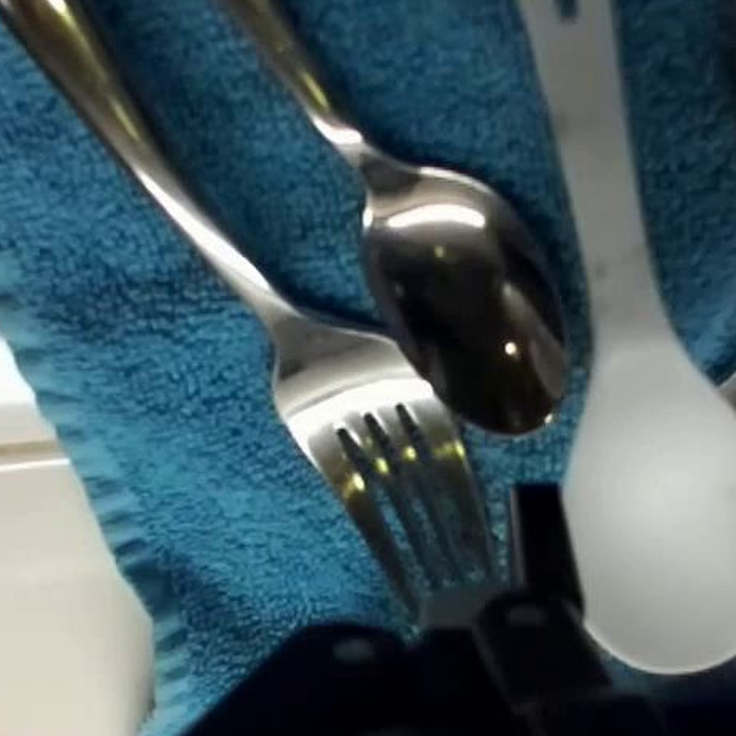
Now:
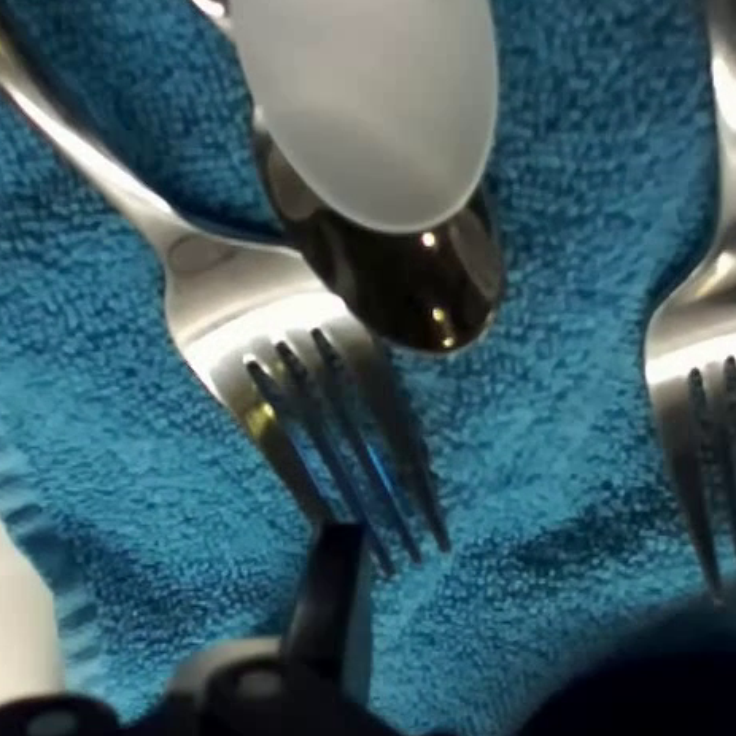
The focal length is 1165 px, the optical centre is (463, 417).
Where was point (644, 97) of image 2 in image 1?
[700, 231]
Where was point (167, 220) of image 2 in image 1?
[281, 307]
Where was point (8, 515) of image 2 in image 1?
[117, 548]
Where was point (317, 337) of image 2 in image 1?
[400, 412]
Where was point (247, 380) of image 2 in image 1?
[337, 445]
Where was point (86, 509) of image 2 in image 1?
[184, 546]
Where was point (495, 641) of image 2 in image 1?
hidden
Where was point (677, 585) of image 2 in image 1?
hidden
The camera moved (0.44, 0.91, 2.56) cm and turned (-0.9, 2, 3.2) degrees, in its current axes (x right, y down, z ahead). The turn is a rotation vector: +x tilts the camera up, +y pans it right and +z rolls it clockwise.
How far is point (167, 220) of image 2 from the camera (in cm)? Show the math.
Match in image 1: (281, 307)
Lens distortion: small
With the camera's turn undone = (281, 307) rotated by (0.9, -2, -3.2) degrees = (232, 299)
Shift in y = 299 - 220 = 79 px
Pixels from centre = 299 - 417 = -118 px
Depth = (focal length × move down - pixels from centre × move ahead) / shift = (1165 × 0.91 - (-118) × 2.56) / 79 = (1060.15 - (-302.08)) / 79 = 1362.23 / 79 = 17.2 cm
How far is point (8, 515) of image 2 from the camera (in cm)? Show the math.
Match in image 1: (117, 548)
Lens distortion: small
With the camera's turn undone = (117, 548) rotated by (0.9, -2, -3.2) degrees = (80, 551)
Shift in x = 80 - 8 = 72 px
Pixels from centre = 80 - 463 = -383 px
Depth = (focal length × move right - pixels from centre × move ahead) / shift = (1165 × 0.44 - (-383) × 2.56) / 72 = (512.6 - (-980.48)) / 72 = 1493.08 / 72 = 20.7 cm
